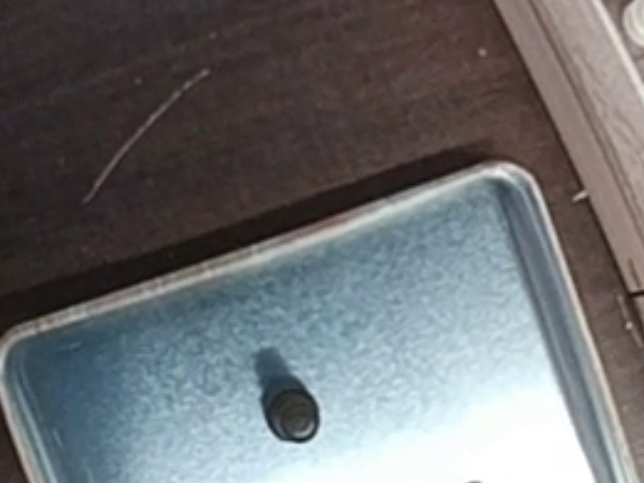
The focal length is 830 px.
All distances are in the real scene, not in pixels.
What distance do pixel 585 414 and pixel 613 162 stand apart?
0.079 meters

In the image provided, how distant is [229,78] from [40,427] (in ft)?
0.393

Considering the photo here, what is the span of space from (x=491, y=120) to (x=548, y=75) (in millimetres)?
23

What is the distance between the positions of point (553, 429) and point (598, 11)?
0.130m

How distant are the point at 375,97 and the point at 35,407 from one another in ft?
0.457

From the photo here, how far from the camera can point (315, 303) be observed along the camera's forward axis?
24.5 centimetres

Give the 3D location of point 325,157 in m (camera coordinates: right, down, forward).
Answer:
(0.001, -0.026, 0.253)

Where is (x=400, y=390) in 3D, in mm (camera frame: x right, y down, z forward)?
(23, 44, 245)

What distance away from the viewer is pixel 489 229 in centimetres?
25.4

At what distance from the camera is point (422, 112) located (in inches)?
10.14

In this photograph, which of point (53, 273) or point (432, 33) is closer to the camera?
point (53, 273)

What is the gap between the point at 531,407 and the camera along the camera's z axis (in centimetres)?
24.9

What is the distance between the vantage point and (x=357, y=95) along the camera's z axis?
256 mm

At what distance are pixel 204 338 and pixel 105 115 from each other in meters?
0.074

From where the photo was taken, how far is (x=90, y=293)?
0.240 metres

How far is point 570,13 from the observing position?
0.240 meters

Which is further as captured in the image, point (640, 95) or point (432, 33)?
point (432, 33)

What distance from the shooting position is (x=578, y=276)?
257mm

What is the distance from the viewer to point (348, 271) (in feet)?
0.812

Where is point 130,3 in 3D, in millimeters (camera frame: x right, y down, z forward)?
(-61, -75, 251)
